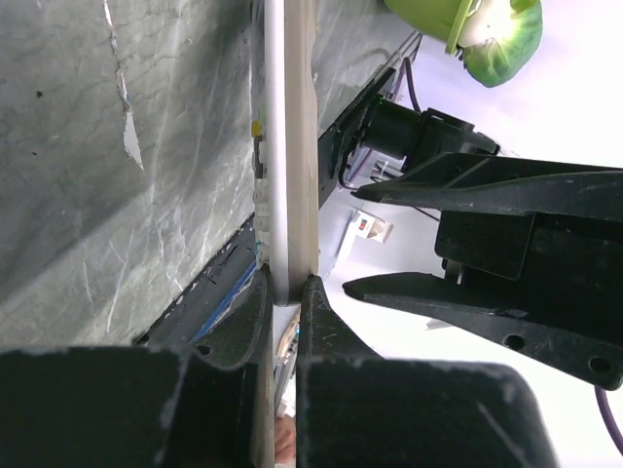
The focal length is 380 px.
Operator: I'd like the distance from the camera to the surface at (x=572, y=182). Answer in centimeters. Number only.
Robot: 15.5
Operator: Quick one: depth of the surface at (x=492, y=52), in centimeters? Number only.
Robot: 38.9
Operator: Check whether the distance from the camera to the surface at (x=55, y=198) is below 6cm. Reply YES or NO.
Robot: NO.
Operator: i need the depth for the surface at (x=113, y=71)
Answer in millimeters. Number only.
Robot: 118
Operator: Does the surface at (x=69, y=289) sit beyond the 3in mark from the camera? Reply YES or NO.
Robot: YES.
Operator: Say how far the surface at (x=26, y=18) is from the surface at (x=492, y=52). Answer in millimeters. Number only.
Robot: 416
